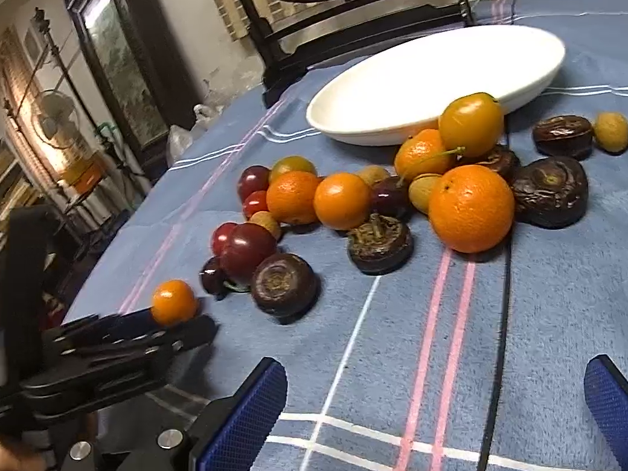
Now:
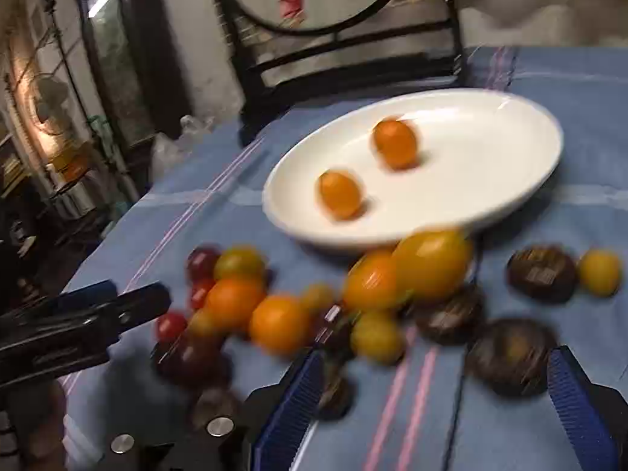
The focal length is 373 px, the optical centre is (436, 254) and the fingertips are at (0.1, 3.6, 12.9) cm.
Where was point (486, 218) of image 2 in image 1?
[509, 99]
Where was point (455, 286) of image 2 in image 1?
[493, 141]
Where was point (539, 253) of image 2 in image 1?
[558, 118]
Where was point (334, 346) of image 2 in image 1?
[394, 202]
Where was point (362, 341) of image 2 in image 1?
[418, 192]
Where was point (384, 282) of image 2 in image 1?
[431, 145]
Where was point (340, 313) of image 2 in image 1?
[395, 177]
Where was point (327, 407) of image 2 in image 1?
[390, 253]
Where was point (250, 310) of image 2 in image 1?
[311, 191]
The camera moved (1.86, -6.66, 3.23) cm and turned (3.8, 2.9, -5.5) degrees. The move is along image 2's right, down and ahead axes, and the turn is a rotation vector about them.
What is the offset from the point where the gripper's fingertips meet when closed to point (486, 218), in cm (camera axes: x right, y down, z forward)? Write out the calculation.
Same point in image 1: (509, 99)
Lens distortion: too large to triangulate
Depth ≈ 21.7 cm
Right of the camera = (x - centre x) * depth / focal length = (486 - 436) * 21.7 / 373 = 2.9 cm
Down from the camera = (y - centre y) * depth / focal length = (218 - 254) * 21.7 / 373 = -2.1 cm
Offset = (right, down, depth) - fingertips = (2.9, -2.1, 21.7) - (0.1, 3.6, 12.9) = (2.8, -5.7, 8.8) cm
Between the fingers? no
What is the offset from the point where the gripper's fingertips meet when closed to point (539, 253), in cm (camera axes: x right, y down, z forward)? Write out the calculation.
Same point in image 1: (558, 118)
Lens distortion: too large to triangulate
Depth ≈ 20.2 cm
Right of the camera = (x - centre x) * depth / focal length = (539 - 436) * 20.2 / 373 = 5.6 cm
Down from the camera = (y - centre y) * depth / focal length = (253 - 254) * 20.2 / 373 = -0.1 cm
Offset = (right, down, depth) - fingertips = (5.6, -0.1, 20.2) - (0.1, 3.6, 12.9) = (5.5, -3.7, 7.3) cm
Between the fingers? no
